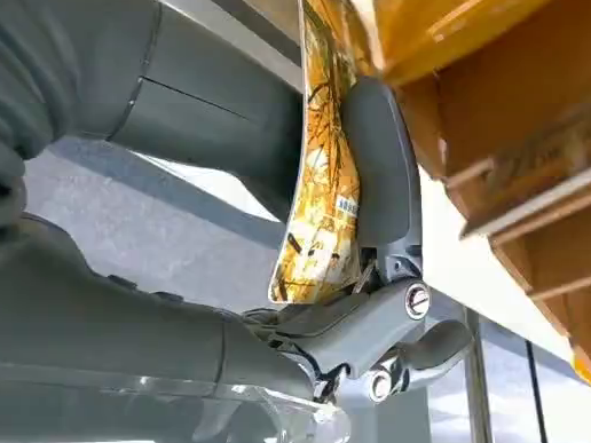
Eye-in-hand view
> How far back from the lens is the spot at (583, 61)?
13.6 cm
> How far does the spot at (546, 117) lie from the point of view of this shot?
13.9 cm
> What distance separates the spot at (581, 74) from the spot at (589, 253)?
6.3 cm
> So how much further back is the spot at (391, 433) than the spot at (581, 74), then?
109.2 cm
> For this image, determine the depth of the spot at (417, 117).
16.6 cm
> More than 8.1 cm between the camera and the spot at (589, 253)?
yep
